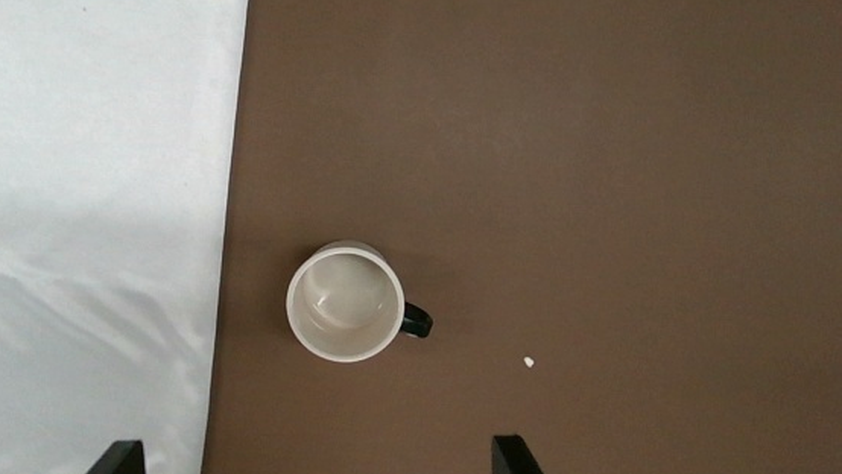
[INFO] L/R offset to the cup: 0.003 m to the right
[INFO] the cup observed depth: 0.557 m
